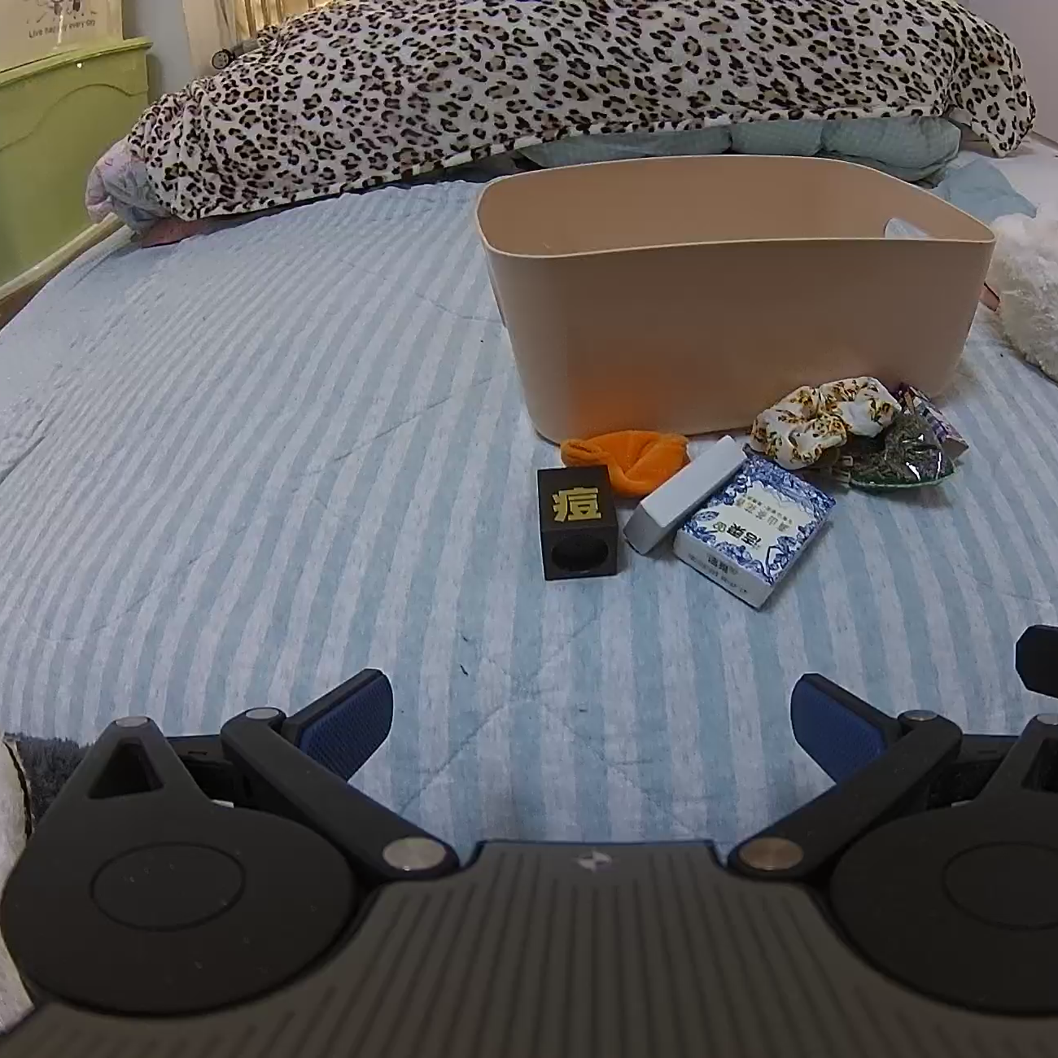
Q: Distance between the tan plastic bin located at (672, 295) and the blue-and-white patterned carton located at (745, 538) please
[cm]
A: Approx. 11.1 cm.
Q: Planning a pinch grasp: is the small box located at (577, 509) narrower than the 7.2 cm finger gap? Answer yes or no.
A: Yes.
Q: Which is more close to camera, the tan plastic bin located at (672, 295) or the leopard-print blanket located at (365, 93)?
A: The tan plastic bin.
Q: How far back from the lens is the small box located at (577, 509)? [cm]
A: Approx. 25.3 cm.
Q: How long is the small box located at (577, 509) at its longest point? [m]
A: Approx. 0.048 m.
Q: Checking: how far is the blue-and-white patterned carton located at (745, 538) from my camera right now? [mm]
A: Approx. 247 mm.
